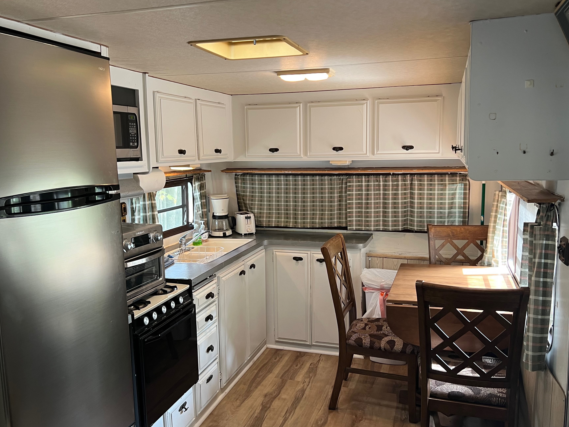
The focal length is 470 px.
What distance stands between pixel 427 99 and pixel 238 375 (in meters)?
2.58

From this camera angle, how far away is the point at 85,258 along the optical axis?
186 centimetres

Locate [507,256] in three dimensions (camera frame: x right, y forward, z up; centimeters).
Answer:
(156, 326, -30)

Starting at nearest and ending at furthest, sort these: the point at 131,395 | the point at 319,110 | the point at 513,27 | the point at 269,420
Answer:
the point at 513,27 → the point at 131,395 → the point at 269,420 → the point at 319,110

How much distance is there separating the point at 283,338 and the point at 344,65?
8.07 ft

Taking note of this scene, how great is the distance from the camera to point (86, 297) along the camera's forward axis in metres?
1.87

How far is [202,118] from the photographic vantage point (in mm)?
3568

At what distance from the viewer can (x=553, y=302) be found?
2.05m

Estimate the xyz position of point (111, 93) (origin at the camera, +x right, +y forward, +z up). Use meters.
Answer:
(-0.85, 2.34, 0.59)

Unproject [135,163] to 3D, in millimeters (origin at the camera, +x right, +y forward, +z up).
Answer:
(-860, 2740, 289)

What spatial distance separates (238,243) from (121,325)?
186 cm

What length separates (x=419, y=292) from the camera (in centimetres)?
225

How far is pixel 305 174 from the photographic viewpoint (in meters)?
4.27

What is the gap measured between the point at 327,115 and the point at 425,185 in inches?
39.7

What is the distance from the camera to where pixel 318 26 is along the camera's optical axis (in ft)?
5.92

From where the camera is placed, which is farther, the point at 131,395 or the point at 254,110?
the point at 254,110

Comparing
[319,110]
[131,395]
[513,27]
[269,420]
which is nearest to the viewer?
[513,27]

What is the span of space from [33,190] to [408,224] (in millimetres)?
3089

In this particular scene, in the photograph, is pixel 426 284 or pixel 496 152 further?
pixel 426 284

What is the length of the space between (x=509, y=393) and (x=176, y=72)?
2494 millimetres

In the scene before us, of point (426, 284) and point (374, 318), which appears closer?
point (426, 284)

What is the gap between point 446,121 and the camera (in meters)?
3.58

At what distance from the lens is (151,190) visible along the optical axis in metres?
2.84
